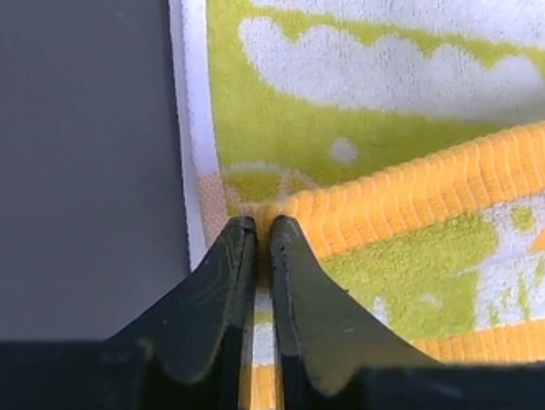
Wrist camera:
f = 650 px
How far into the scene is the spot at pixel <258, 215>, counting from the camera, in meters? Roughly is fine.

Around 0.15 meters.

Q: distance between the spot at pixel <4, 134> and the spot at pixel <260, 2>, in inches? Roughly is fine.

Around 3 inches.

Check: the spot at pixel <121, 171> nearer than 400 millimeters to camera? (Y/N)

Y.

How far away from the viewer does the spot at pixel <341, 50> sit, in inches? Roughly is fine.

Around 7 inches.

